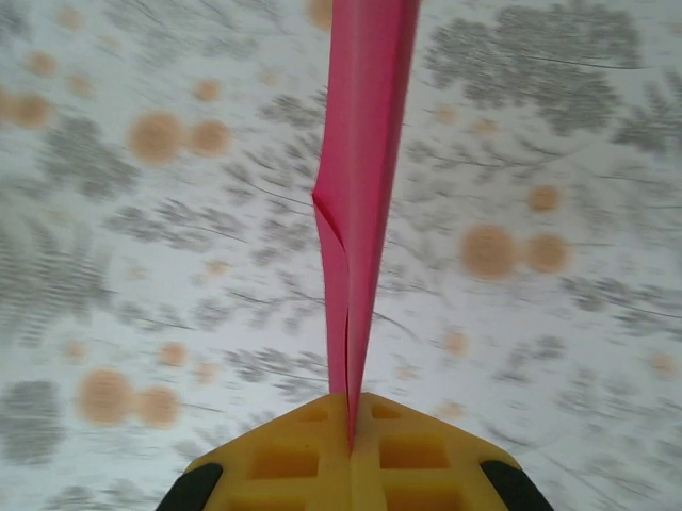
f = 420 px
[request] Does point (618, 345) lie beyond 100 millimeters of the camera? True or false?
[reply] True.
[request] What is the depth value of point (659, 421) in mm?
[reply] 274 millimeters.
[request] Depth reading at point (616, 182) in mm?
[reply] 292 millimeters.
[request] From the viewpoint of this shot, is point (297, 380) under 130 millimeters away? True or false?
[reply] False.
